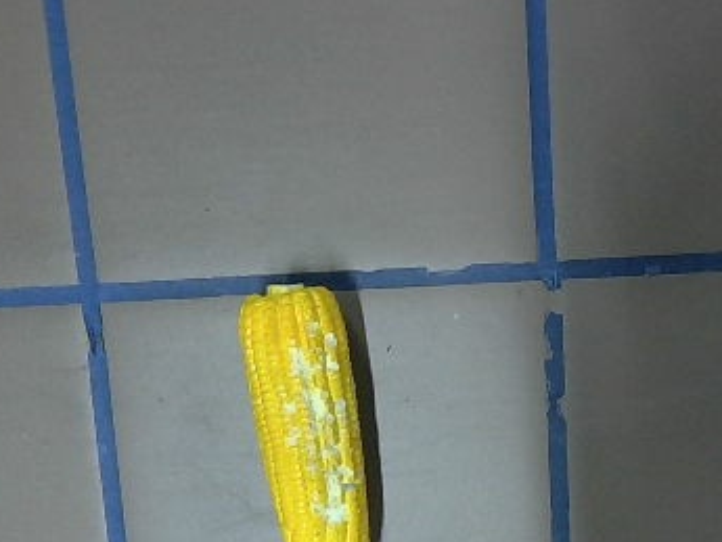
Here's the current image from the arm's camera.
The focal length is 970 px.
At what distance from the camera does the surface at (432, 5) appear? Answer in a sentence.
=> The surface at (432, 5) appears at a camera distance of 49.5 cm.
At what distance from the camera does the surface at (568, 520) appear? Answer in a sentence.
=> The surface at (568, 520) appears at a camera distance of 50.6 cm.
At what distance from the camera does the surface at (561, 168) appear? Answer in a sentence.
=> The surface at (561, 168) appears at a camera distance of 49.2 cm.
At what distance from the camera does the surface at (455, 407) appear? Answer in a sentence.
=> The surface at (455, 407) appears at a camera distance of 51.0 cm.
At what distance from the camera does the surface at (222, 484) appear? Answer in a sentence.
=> The surface at (222, 484) appears at a camera distance of 53.1 cm.
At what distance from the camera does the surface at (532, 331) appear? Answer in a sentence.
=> The surface at (532, 331) appears at a camera distance of 50.1 cm.
